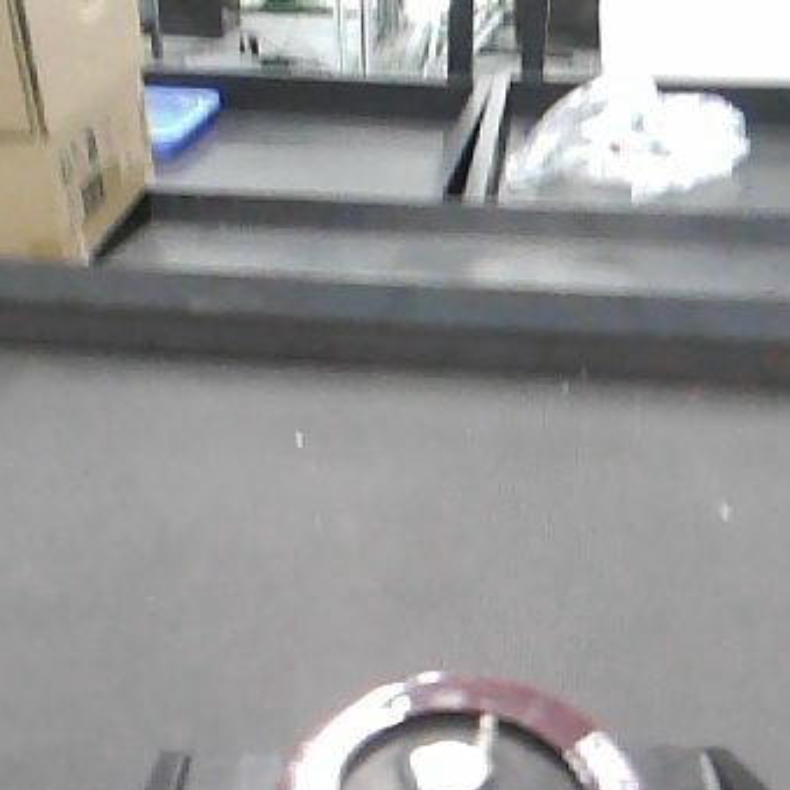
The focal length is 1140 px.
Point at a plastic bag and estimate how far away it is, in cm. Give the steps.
Pixel: (616, 133)
Endpoints: (533, 129), (747, 149)
Size in the image = sqrt((747 - 533)^2 + (149 - 129)^2) = 215 px
Real size ≈ 28.5 cm
Distance from the camera = focal length * real size / size in the image = 1140 * 28.5 / 215 = 151.1 cm
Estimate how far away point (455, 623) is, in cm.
66.9
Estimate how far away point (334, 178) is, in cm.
153.1
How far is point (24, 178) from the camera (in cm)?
90.3
